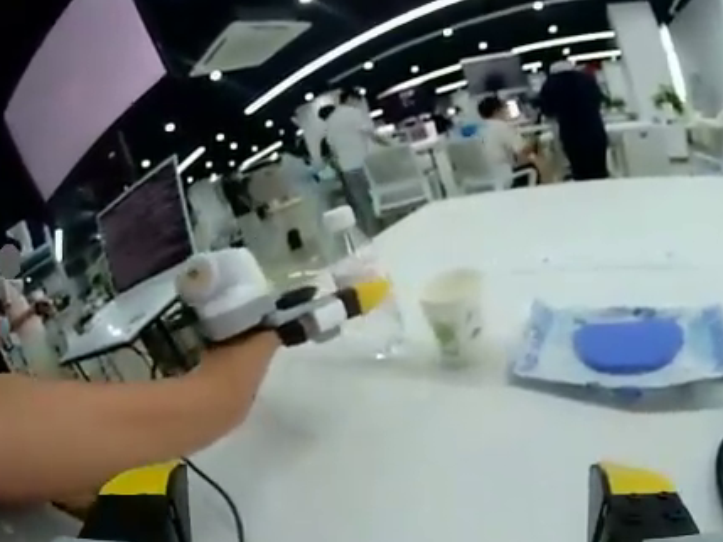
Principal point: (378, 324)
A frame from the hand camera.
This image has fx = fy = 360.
(1) Estimate where the monitor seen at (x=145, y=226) is relative to the camera in 3D, returning x, y, z in m with axes x right, y down, z forward.
Solution: -0.517, -0.188, 0.639
(2) Write the position of the paper cup relative to the camera as x, y, z, in m, using the axes x right, y down, z forward.
Solution: 0.068, -0.017, 0.346
(3) What is the camera-relative position of the blue disc, in m, with the axes x right, y down, z forward?
Solution: 0.223, 0.029, 0.252
